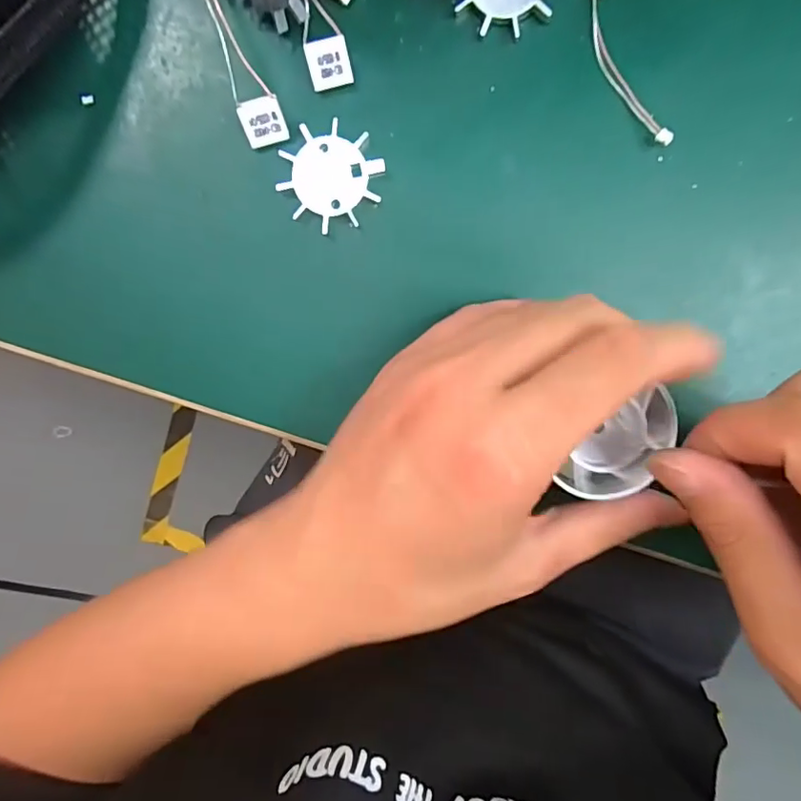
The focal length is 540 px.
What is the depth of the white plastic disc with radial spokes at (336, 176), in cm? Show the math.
Edges: (335, 117), (334, 217)
Actual size ≈ 3.9 cm
Size in the image = √((335 - 334)² + (217 - 117)²) = 100 px
Distance from the camera = focal length × actual size / size in the image = 540 × 3.9 / 100 = 21.1 cm
